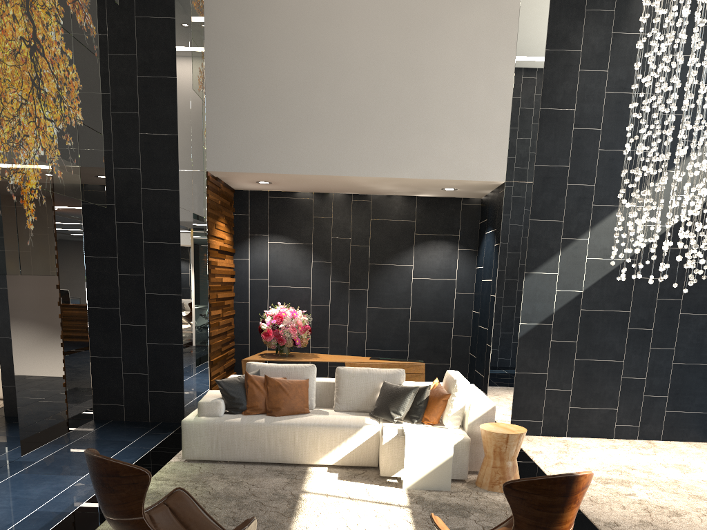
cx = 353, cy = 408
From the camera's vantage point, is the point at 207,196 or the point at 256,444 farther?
the point at 207,196

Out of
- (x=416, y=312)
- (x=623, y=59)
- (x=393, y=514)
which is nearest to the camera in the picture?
(x=393, y=514)

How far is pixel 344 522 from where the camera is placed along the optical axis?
426cm

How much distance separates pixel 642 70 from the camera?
20.1ft

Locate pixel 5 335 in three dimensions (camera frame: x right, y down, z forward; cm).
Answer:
(-303, -63, 517)

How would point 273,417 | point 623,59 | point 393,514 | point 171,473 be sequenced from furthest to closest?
point 623,59
point 273,417
point 171,473
point 393,514

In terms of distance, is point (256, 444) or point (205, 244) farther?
point (205, 244)

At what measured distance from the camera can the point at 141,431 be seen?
6533 mm

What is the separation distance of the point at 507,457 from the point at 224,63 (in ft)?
16.2

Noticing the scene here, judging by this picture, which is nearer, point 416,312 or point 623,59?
point 623,59

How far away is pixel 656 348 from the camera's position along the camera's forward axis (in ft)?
22.1

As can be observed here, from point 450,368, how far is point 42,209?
540 centimetres

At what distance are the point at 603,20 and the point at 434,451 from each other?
482 cm

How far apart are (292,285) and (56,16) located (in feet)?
13.6

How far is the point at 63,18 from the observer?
4162 millimetres

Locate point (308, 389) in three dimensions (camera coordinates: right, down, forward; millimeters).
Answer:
(-444, -181, 5843)

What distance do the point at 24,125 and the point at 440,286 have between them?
5.24m

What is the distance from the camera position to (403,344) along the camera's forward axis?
8042 mm

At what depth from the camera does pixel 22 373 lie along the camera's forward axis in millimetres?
9738

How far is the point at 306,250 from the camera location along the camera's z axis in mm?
7809

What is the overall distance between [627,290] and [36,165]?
19.0 feet

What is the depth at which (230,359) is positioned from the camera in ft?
25.9

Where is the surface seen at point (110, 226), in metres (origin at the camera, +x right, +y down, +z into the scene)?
(-2.67, -2.00, 6.53)
